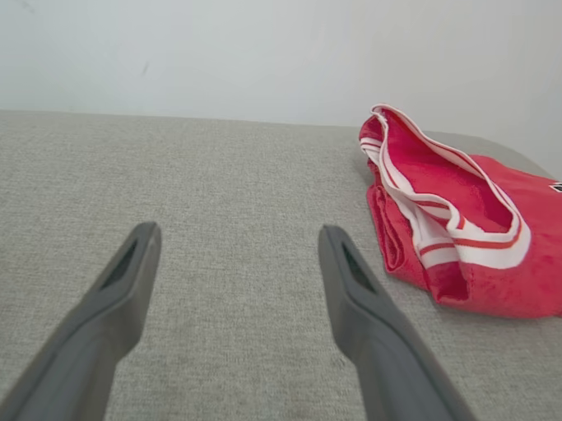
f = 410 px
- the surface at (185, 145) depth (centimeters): 33.3
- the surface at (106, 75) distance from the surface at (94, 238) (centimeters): 43.6
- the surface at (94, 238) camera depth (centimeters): 23.6
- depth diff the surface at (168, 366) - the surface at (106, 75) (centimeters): -39.7
